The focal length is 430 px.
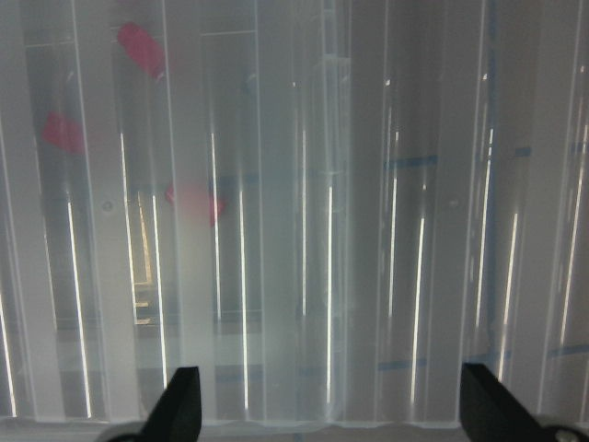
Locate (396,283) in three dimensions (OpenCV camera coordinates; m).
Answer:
(0.112, 0.076, 0.496)

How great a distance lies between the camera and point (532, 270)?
491 mm

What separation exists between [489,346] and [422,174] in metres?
0.22

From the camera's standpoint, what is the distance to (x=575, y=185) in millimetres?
473

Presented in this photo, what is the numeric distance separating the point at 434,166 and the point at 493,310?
18.6 centimetres

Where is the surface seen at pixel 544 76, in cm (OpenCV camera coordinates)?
(26.2, -15.1, 45.4)

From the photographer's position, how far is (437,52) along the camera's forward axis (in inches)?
17.79

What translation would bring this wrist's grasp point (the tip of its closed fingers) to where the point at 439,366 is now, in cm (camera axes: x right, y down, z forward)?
(15.7, 11.9, 35.3)

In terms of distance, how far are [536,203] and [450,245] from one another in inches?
4.12

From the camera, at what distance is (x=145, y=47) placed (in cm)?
38.2

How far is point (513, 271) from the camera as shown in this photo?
0.49m

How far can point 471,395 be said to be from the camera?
137 millimetres

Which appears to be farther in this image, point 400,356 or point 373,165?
point 400,356

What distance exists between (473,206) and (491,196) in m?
0.02

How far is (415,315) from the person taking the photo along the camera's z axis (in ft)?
1.65

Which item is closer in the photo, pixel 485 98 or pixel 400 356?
pixel 485 98

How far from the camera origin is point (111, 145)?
14.83 inches

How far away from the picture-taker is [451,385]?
51.7 cm

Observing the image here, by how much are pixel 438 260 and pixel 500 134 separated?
15.4cm

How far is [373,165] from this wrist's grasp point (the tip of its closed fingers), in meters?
0.34

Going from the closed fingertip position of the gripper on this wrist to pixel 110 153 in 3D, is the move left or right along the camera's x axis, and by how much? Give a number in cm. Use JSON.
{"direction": "left", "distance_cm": 17.9}

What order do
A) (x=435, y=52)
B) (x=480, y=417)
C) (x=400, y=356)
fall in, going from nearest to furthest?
(x=480, y=417)
(x=435, y=52)
(x=400, y=356)

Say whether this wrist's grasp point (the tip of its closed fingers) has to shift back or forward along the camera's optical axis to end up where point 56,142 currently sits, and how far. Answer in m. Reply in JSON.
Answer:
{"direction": "forward", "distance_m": 0.218}

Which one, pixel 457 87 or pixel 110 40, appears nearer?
pixel 110 40

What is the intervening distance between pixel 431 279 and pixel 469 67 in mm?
237

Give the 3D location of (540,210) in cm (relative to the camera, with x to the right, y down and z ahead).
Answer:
(27.1, -0.9, 47.8)

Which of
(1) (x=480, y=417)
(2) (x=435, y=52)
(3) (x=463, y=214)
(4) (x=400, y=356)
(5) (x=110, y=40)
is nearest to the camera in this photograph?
(1) (x=480, y=417)
